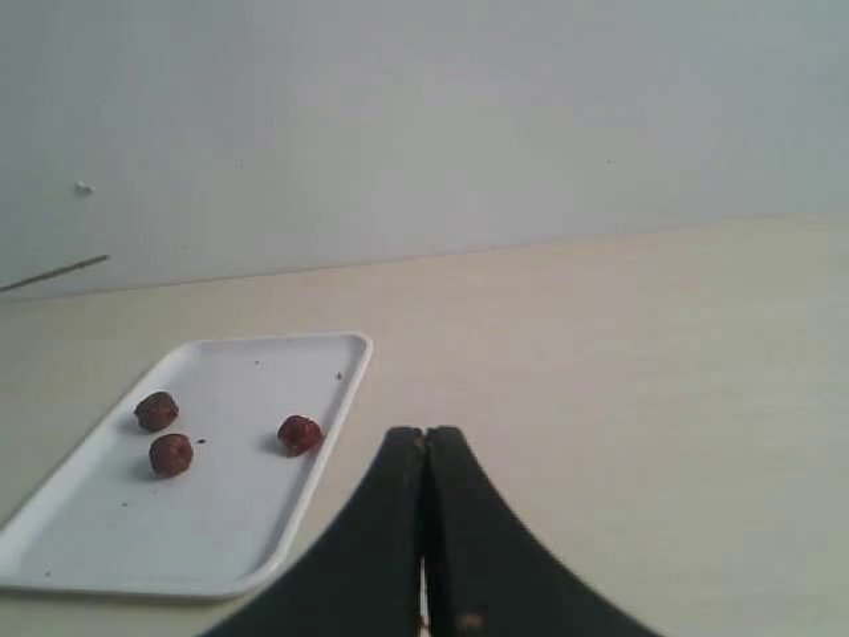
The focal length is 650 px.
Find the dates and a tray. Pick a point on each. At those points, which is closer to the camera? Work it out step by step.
Dates: at (173, 455), depth ≈ 43.8 cm
Tray: at (227, 524), depth ≈ 39.5 cm
Depths: 39.5 < 43.8
Closer to the camera: tray
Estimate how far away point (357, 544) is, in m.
0.078
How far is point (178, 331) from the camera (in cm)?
64.7
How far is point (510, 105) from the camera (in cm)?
61.1
